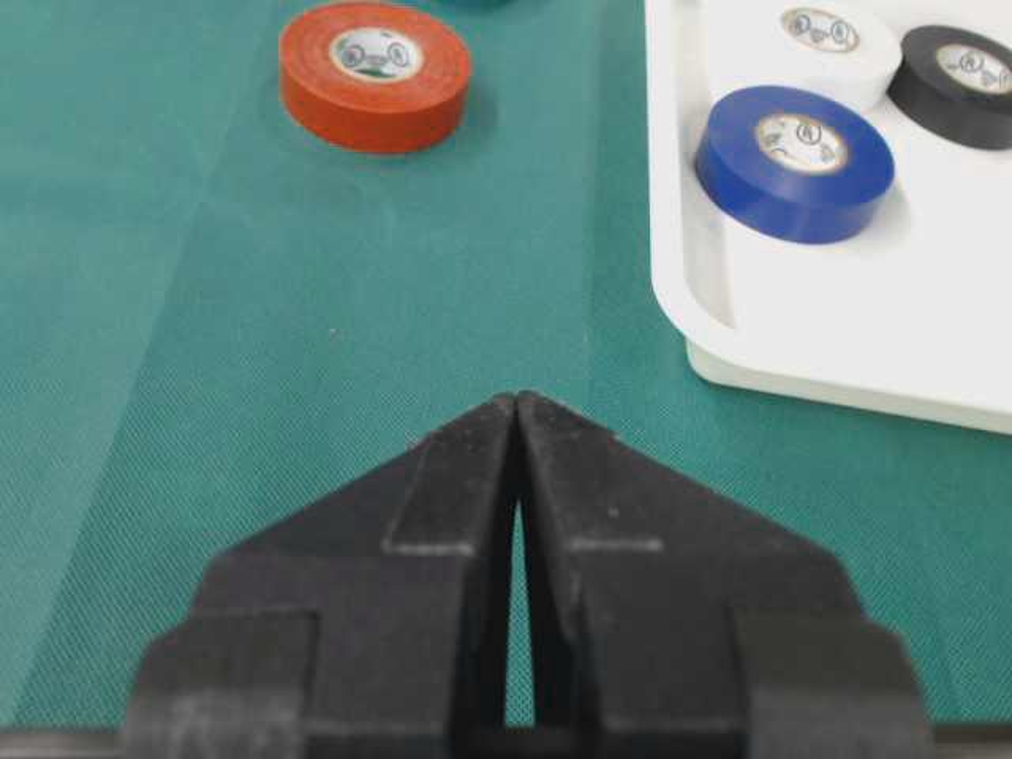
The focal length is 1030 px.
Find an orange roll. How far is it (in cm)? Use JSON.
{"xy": [340, 95], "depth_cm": 37.5}
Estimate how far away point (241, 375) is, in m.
0.309
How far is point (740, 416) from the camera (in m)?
0.319
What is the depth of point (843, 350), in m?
0.344
